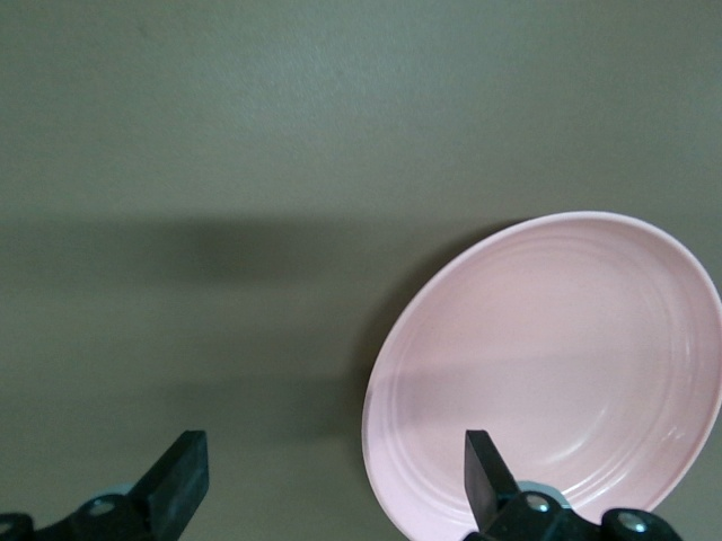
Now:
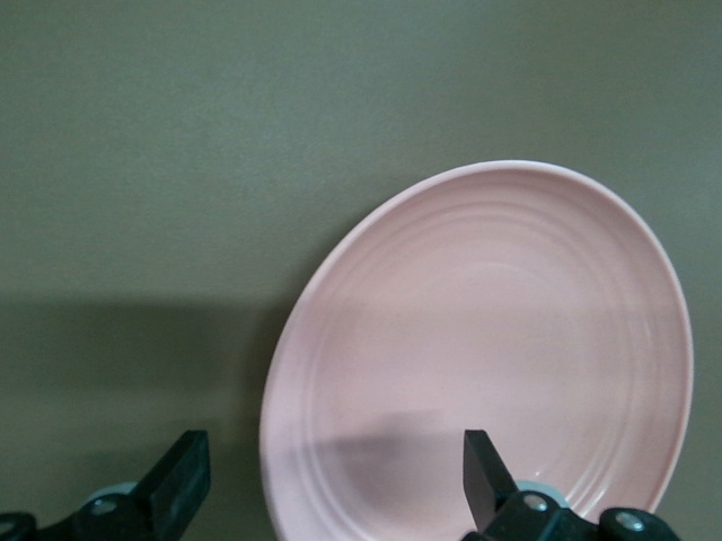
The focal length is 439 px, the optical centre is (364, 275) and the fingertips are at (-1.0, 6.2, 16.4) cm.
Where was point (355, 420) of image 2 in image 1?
[430, 386]
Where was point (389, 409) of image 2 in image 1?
[453, 384]
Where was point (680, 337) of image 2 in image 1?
[717, 365]
